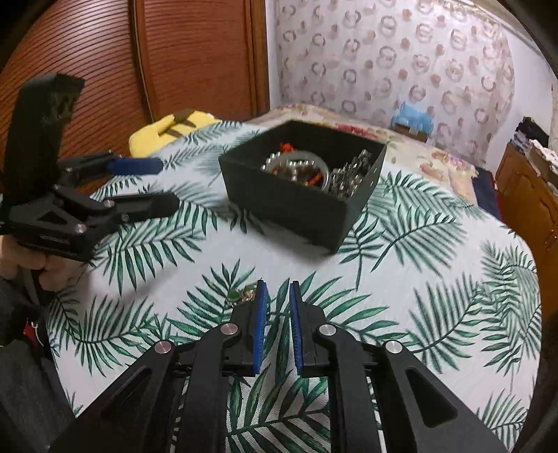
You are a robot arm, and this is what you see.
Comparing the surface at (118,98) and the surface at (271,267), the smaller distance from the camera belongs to the surface at (271,267).
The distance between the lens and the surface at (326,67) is 153.6 centimetres.
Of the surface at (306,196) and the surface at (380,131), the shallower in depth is the surface at (306,196).
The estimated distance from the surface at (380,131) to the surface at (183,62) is 113.3 centimetres.
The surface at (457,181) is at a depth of 75.8 centimetres.
